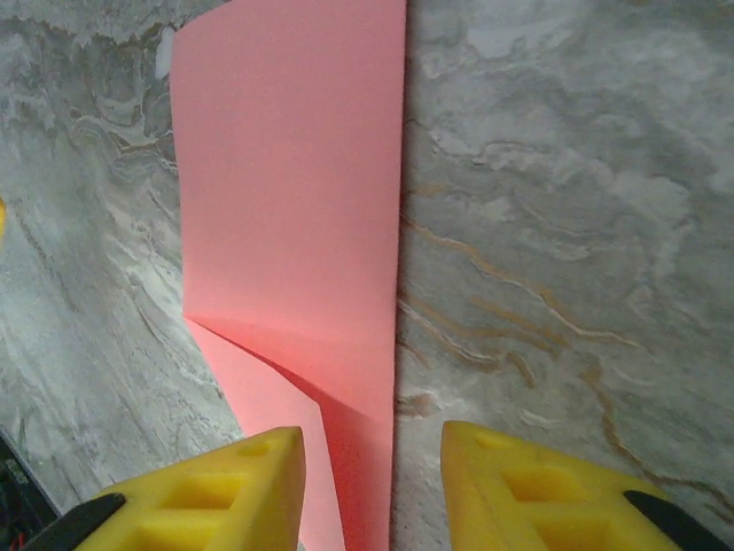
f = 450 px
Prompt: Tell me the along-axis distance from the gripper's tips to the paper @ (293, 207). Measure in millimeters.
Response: About 57 millimeters.

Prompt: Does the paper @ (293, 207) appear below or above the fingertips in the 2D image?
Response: Above.

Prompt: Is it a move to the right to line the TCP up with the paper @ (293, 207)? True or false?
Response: False.

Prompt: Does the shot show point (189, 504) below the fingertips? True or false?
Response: True.

